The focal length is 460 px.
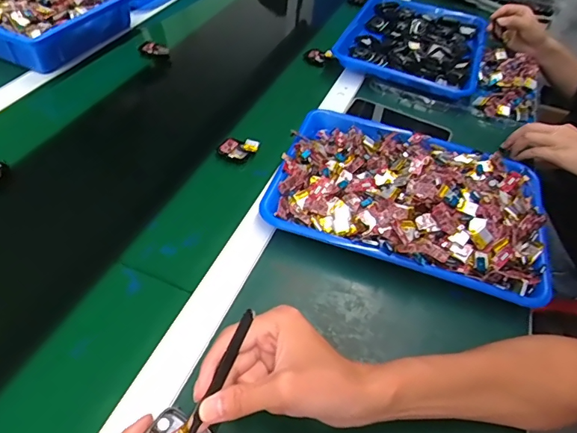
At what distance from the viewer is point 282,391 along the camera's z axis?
0.316m

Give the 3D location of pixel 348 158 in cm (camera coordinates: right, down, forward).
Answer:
(7.9, -7.6, 60.1)

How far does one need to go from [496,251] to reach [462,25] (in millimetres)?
636

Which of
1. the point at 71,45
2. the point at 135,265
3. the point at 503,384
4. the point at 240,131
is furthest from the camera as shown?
the point at 71,45

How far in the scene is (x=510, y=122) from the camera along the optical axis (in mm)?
741

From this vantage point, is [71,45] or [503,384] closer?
[503,384]

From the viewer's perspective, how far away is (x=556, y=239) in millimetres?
792

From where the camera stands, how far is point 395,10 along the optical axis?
3.099ft

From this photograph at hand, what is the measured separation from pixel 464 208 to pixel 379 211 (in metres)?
0.092

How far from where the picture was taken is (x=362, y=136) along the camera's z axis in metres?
0.600

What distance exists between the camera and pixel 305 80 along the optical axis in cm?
78.6

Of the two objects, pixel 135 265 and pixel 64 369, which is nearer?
pixel 64 369

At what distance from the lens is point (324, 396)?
12.69 inches

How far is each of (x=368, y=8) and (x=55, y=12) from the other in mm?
590

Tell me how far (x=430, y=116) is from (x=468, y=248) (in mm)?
350

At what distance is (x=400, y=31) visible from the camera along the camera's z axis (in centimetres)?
87.9

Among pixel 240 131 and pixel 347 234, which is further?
pixel 240 131

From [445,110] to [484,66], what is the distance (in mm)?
172

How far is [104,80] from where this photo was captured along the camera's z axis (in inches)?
30.47

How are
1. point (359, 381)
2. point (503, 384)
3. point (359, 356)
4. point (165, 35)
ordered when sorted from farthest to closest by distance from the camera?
1. point (165, 35)
2. point (359, 356)
3. point (503, 384)
4. point (359, 381)

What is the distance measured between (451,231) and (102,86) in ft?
2.023

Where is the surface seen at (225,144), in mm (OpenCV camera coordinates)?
(-87, -99, 625)

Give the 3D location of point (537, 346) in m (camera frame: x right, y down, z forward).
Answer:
(0.218, 0.114, 0.399)
